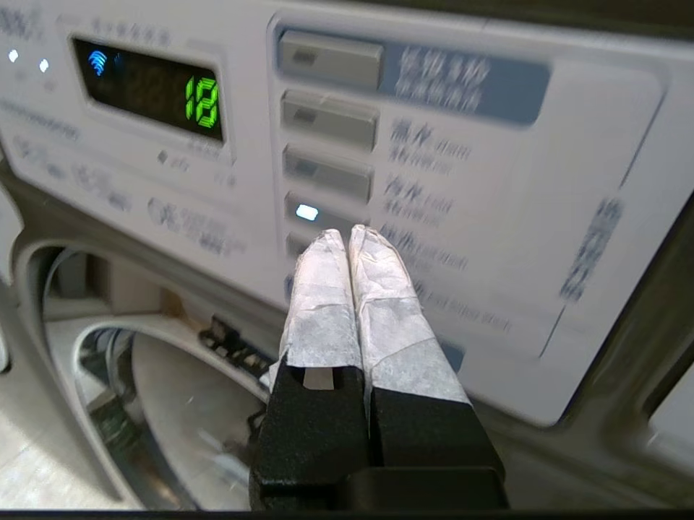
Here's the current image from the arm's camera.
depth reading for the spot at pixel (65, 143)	198mm
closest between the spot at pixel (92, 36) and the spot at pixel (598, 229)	The spot at pixel (598, 229)
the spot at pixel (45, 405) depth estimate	759mm
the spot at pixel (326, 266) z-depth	110mm
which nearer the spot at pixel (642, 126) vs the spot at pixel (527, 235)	The spot at pixel (642, 126)
